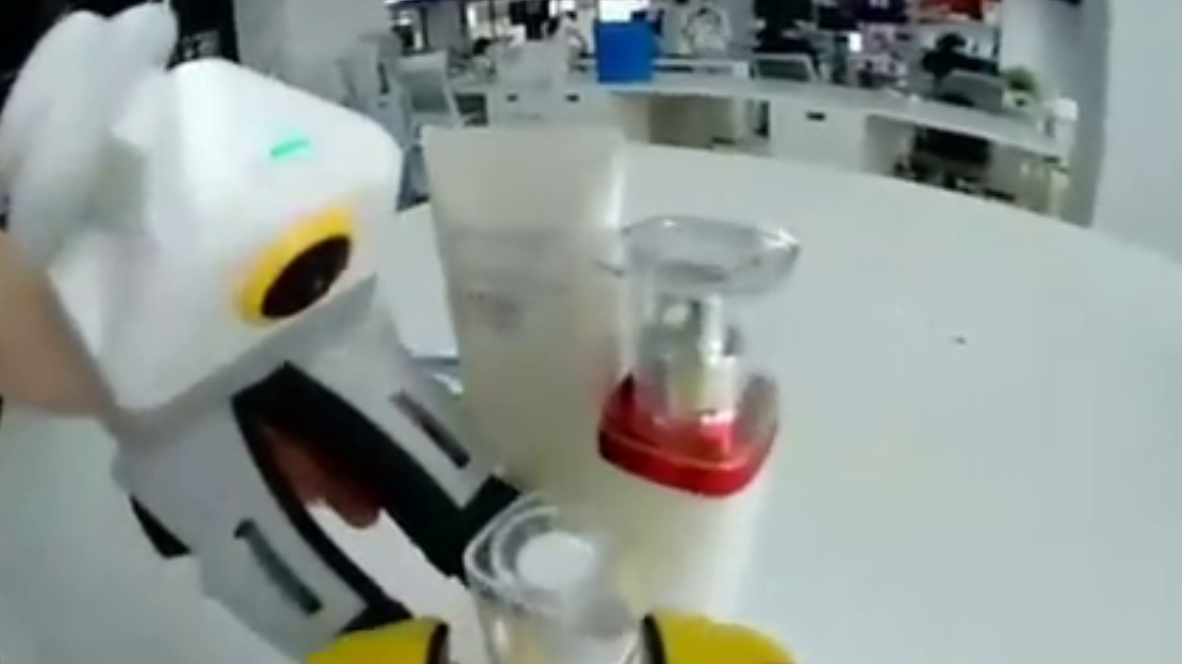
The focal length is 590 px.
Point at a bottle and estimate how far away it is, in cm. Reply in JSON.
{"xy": [688, 429], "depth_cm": 11.8}
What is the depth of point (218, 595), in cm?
10.6
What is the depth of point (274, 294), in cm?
9.8
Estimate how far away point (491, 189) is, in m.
0.136
